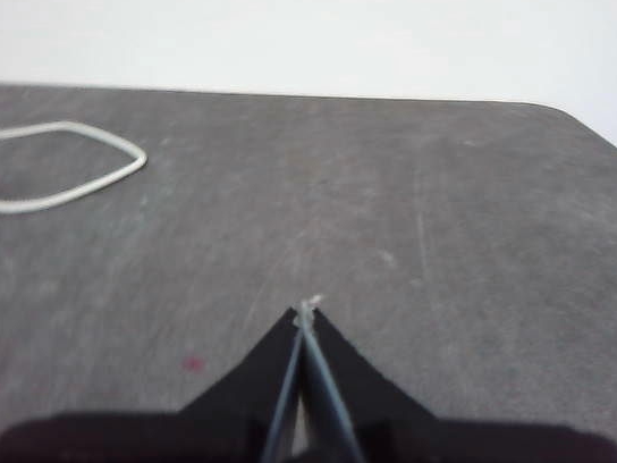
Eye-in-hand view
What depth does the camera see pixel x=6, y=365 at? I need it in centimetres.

approximately 28.9 centimetres

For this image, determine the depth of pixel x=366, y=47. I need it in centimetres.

approximately 72.5 centimetres

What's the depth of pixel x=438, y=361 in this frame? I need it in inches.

approximately 12.3 inches

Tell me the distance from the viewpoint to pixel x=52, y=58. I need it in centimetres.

approximately 71.0 centimetres

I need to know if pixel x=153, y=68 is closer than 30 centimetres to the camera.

no

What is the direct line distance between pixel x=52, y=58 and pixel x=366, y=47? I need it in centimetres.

approximately 43.9 centimetres

